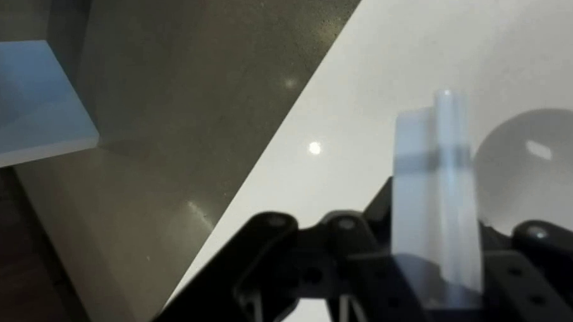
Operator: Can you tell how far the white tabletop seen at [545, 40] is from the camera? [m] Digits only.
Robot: 0.156
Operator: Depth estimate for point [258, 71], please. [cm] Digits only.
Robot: 159.0
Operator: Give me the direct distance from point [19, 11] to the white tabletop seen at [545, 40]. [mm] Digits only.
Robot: 3448
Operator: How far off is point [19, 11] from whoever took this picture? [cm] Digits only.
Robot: 299.0
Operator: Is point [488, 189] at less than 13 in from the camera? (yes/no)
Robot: yes
